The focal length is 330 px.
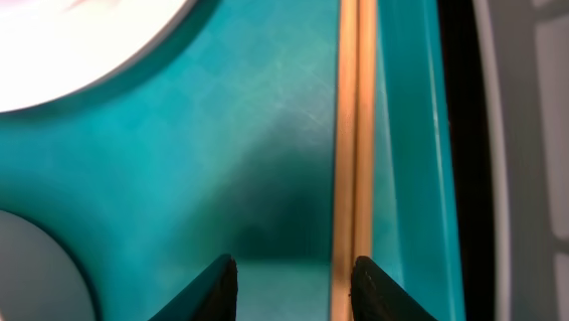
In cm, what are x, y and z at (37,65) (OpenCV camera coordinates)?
(-8.8, -3.4, 11.6)

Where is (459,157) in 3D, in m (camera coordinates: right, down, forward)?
(0.065, -0.001, 0.119)

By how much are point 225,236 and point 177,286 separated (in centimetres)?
2.7

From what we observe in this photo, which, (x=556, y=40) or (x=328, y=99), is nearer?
(x=556, y=40)

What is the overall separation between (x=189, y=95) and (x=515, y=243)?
119mm

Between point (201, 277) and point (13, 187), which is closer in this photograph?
point (201, 277)

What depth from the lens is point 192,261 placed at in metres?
0.13

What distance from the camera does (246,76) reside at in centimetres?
12.9

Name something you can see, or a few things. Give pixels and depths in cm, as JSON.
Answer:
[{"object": "thin wooden chopsticks", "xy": [354, 125], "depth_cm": 12.2}, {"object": "flat teal tray", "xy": [225, 155], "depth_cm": 12.9}]

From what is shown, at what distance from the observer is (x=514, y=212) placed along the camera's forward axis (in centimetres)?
8.4

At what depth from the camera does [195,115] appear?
0.13m

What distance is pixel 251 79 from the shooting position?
12.9cm

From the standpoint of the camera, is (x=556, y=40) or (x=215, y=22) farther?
(x=215, y=22)

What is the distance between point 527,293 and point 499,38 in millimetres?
67

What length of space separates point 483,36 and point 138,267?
0.14 meters

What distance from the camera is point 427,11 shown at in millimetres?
112

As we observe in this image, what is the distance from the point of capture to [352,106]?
0.399 ft

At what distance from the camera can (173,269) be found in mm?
129
